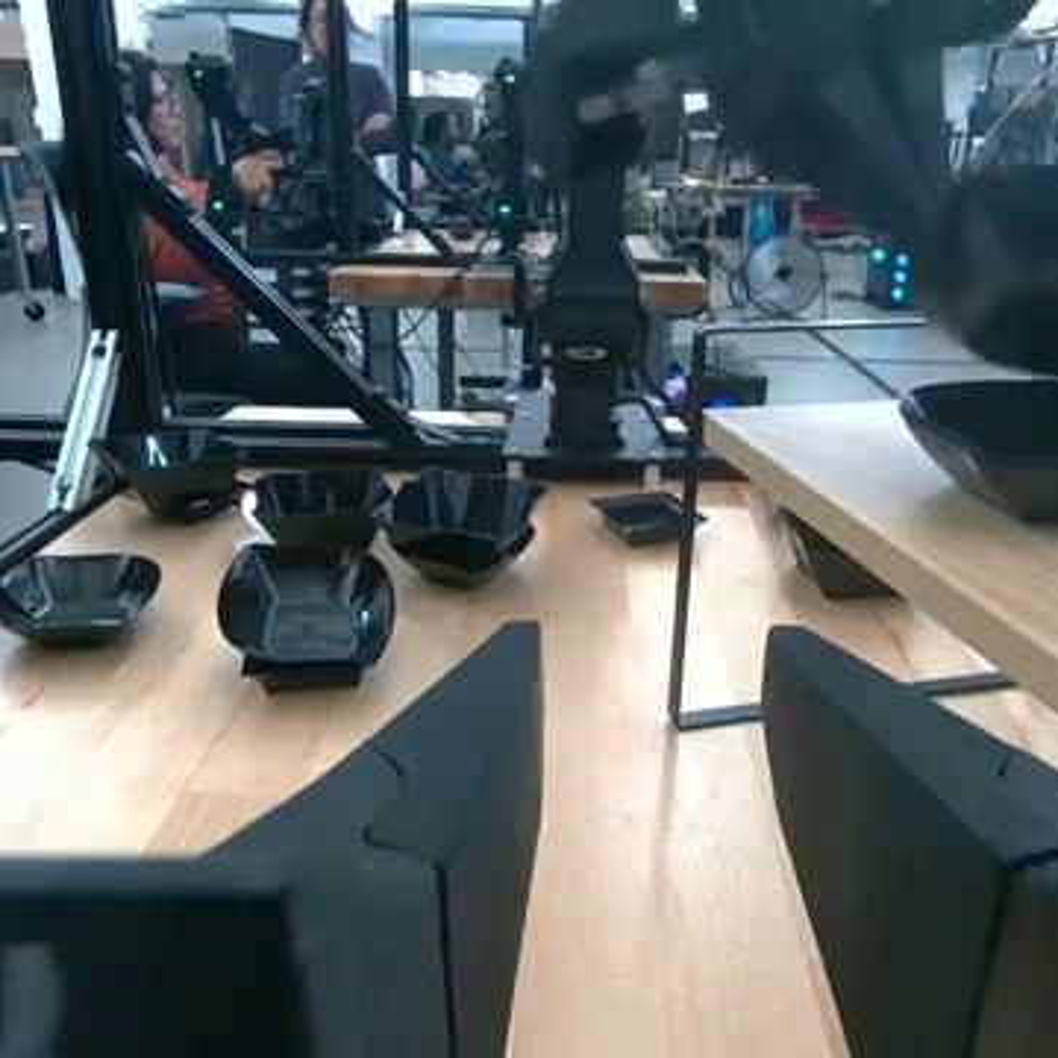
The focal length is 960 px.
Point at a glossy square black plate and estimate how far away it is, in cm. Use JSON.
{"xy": [310, 601], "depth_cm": 52.3}
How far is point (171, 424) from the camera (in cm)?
87.0
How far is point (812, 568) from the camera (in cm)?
61.7
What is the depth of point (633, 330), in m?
0.749
